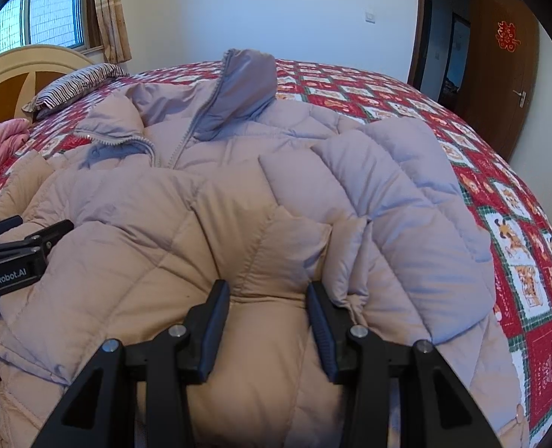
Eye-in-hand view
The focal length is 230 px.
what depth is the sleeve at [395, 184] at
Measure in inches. Approx. 6 inches
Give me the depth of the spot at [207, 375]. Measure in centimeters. Approx. 7 centimeters
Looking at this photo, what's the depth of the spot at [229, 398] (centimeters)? Approx. 7 centimeters
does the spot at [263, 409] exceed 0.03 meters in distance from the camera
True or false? True
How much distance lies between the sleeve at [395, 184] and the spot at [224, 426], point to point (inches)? Approx. 6 inches
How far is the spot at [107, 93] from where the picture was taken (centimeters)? Approx. 65 centimeters
